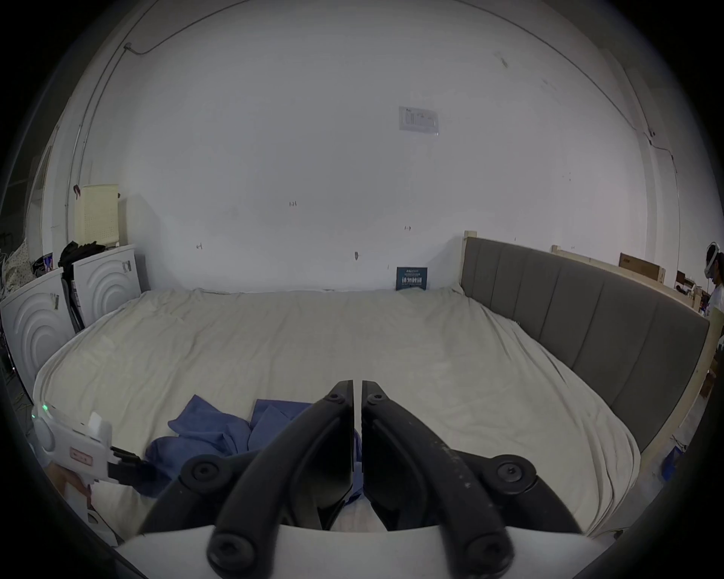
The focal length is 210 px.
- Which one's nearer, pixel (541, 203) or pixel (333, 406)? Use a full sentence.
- Of pixel (541, 203) and pixel (333, 406), nearest the camera position is pixel (333, 406).
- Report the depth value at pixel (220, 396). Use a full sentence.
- The camera is separated from pixel (220, 396) by 367 millimeters.
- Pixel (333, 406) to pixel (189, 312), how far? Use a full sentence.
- Going straight from pixel (333, 406) to pixel (189, 312) covers 1019 millimeters.
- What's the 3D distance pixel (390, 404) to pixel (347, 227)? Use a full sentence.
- Pixel (390, 404) and pixel (347, 227) are 1086 millimeters apart.
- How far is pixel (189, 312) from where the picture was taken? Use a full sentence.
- The range from the camera to pixel (189, 312) is 753 millimeters.
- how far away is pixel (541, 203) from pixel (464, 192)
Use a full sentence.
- In the real scene, pixel (464, 192) and pixel (541, 203) are separated by 665 millimeters, point to point.
